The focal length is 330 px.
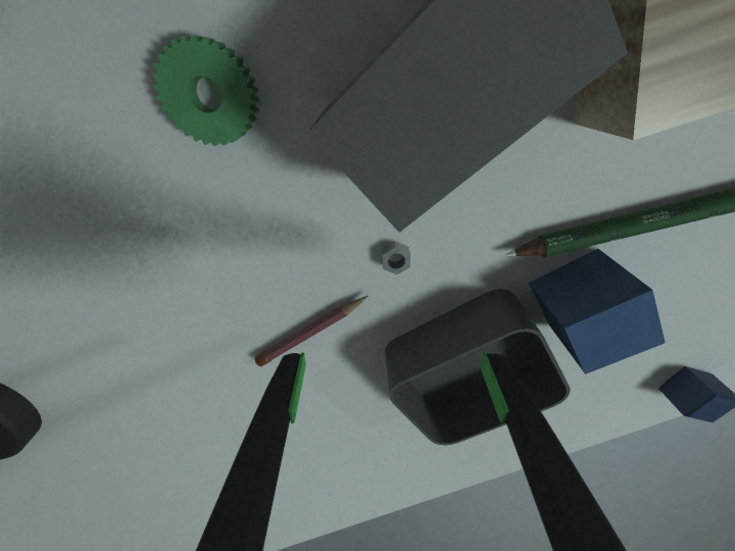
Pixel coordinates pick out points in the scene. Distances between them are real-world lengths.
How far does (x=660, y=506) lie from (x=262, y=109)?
2.679 metres

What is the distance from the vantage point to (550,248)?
18.6 centimetres

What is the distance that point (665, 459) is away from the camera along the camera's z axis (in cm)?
154.0

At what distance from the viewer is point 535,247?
18.8 cm

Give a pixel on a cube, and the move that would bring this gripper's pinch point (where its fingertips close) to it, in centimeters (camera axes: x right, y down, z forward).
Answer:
[698,394], offset (23.6, 5.6, 11.7)

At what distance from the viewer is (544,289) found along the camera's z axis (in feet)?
0.664

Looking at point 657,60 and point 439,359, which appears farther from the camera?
point 439,359

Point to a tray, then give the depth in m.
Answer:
(460,384), 0.260 m

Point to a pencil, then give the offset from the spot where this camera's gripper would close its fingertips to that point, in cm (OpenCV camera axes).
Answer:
(307, 332), offset (-4.9, 0.5, 9.1)

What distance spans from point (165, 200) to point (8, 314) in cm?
14.6

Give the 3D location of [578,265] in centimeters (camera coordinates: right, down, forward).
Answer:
(12.7, -0.6, 20.0)

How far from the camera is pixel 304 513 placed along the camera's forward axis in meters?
0.377

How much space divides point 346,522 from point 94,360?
1.070ft

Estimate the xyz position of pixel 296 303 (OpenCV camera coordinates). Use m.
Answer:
(-0.046, 0.018, 0.217)

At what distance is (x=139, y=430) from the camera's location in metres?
0.285

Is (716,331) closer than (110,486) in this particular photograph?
Yes

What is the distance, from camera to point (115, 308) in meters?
0.216

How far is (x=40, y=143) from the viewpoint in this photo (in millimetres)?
161

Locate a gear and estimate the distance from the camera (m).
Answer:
(185, 96), 0.144 m

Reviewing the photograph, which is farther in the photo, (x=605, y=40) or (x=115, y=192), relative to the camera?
(x=115, y=192)

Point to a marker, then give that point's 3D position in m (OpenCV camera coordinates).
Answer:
[630, 224], at (0.143, -0.027, 0.180)

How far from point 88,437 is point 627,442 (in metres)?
1.900

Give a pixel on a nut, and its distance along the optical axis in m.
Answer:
(395, 264), 0.199 m
